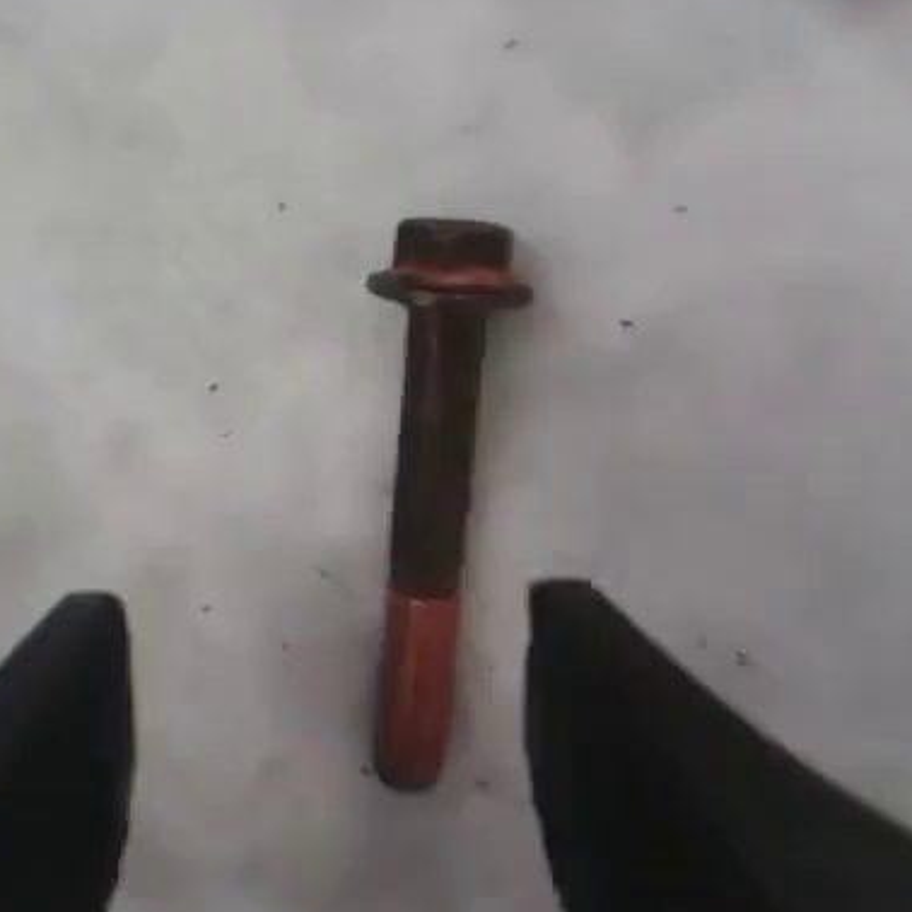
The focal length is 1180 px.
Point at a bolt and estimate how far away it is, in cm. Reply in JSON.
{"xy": [437, 505], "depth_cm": 15.3}
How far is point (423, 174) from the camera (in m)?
0.16
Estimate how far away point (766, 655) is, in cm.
16.0
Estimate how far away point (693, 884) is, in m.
0.07
